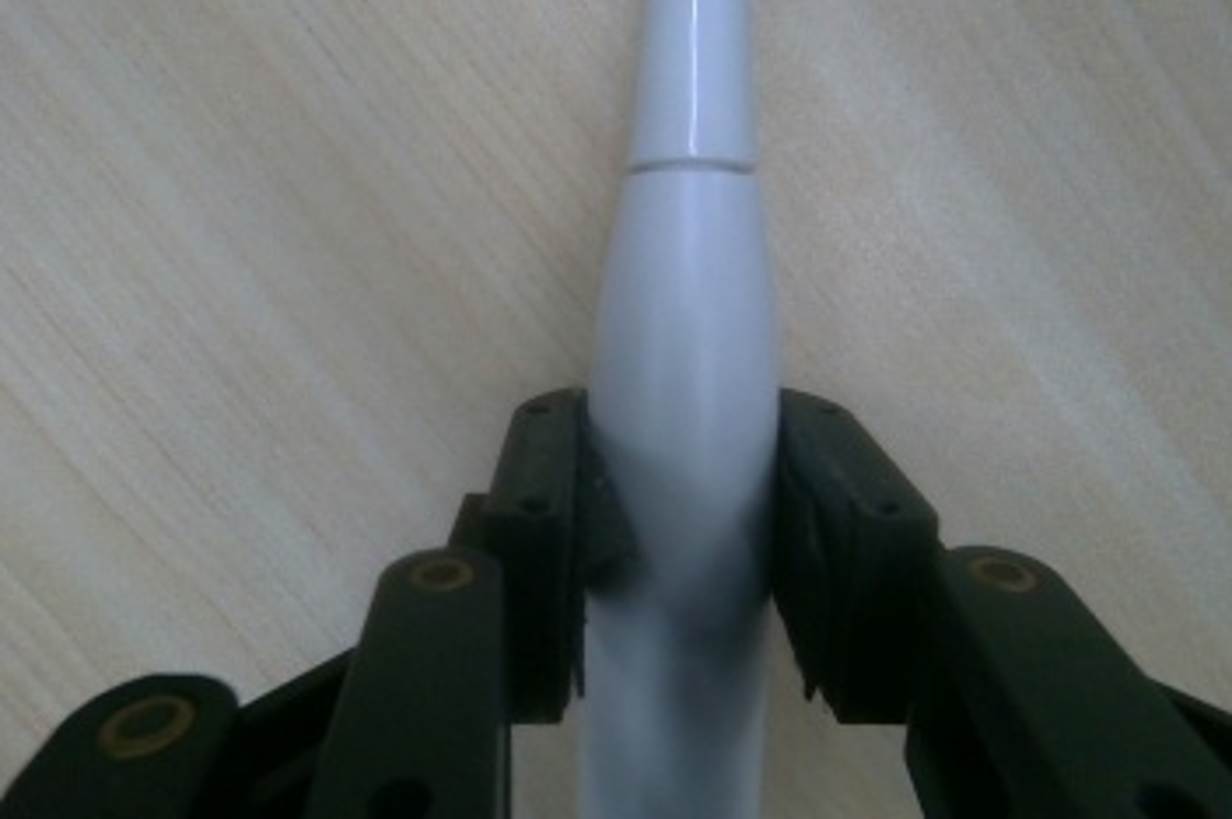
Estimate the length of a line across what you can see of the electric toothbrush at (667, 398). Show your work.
Physical size ≈ 2.1 cm
Edges: (589, 397), (778, 401)
Size in pixels = sqrt((778 - 589)^2 + (401 - 397)^2) = 189 px
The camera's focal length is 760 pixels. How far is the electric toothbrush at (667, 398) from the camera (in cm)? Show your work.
Distance = focal length * physical size / size in pixels = 760 * 2.1 / 189 = 8.4 cm
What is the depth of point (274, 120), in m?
0.109
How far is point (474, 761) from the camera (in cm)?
4.9
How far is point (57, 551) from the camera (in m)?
0.121
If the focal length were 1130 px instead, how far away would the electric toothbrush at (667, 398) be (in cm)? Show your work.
Distance = focal length * physical size / size in pixels = 1130 * 2.1 / 189 = 12.6 cm
